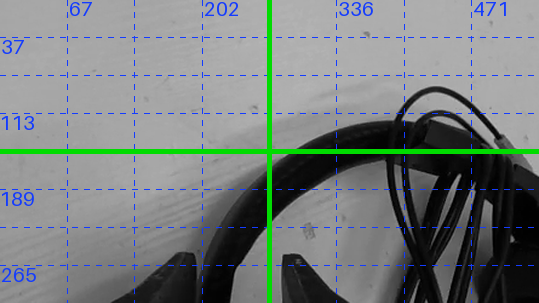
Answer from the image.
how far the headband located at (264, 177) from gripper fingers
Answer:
The gap is 3.3 cm.
